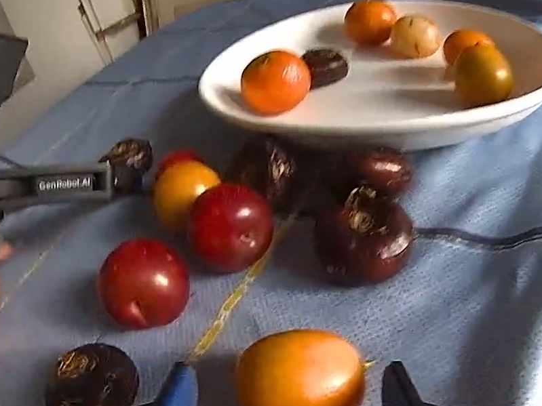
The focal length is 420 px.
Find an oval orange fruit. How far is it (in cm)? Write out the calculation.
Pixel: (300, 386)
Opposite edges: (238, 397), (364, 372)
Size in pixels = sqrt((364 - 238)**2 + (397 - 372)**2) = 128 px
Real size ~ 3.8 cm
Distance = focal length * real size / size in pixels = 420 * 3.8 / 128 = 12.5 cm
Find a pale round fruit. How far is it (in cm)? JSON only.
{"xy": [417, 37], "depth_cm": 27.3}
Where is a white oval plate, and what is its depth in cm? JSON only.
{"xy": [391, 102], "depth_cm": 24.8}
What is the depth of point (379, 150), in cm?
18.2
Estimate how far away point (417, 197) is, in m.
0.197
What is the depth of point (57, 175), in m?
0.190
